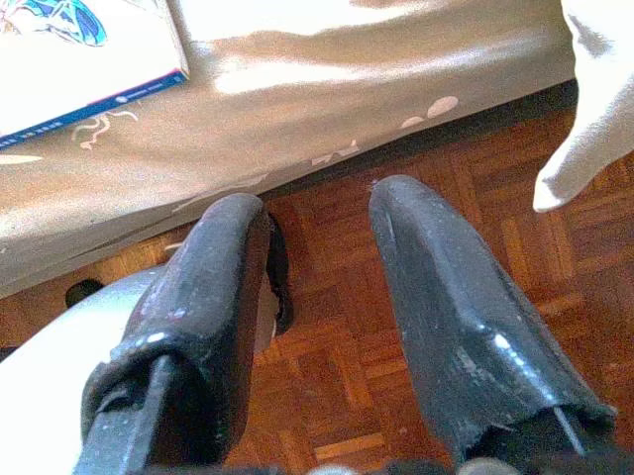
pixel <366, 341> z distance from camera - 742 millimetres
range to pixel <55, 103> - 196 millimetres
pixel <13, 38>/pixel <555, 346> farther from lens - pixel <13, 38>
